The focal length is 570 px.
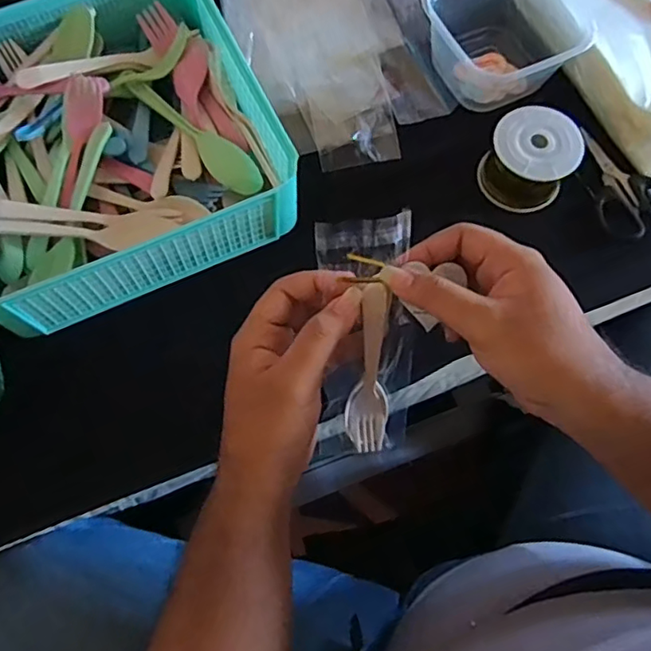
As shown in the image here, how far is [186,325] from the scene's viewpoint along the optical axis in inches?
26.59

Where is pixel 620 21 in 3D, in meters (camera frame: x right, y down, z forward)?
(0.252, -0.260, 0.500)

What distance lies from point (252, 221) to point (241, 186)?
0.04m

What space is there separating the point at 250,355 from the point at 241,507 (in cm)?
8.7

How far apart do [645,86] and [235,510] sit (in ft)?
1.51

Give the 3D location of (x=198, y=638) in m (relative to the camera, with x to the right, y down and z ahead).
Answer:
(-0.072, 0.176, 0.320)

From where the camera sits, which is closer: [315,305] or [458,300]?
[458,300]

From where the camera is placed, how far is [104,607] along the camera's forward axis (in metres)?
0.41

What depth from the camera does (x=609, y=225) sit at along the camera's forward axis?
47.3 centimetres

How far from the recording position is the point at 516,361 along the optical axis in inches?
12.33

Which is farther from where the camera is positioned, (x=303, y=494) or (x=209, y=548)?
(x=303, y=494)

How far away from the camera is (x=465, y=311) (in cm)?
31.4

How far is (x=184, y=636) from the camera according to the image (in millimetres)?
323

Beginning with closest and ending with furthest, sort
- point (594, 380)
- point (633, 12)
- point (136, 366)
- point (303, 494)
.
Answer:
point (594, 380) → point (633, 12) → point (136, 366) → point (303, 494)

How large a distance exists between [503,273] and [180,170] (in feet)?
0.86

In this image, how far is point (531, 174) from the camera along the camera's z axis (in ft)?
1.44

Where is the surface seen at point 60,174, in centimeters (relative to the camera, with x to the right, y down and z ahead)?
(-20.8, -11.8, 44.0)

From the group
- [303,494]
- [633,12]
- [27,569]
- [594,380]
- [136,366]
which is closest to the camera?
[594,380]

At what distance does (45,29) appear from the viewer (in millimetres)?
468

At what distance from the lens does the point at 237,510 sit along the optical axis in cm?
32.9

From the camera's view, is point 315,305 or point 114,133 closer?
point 315,305

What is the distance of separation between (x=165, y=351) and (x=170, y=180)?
0.890 ft

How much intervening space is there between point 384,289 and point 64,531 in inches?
13.38
